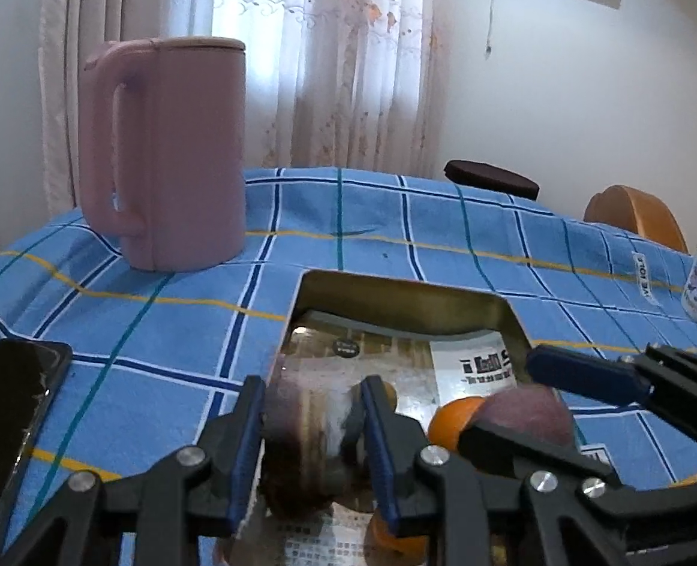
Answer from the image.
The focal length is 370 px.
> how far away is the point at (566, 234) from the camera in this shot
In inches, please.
17.1
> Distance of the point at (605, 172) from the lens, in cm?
199.2
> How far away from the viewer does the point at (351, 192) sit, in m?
0.430
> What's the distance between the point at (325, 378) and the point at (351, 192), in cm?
26.9
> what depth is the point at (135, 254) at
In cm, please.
29.8
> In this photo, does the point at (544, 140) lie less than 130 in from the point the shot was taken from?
Yes
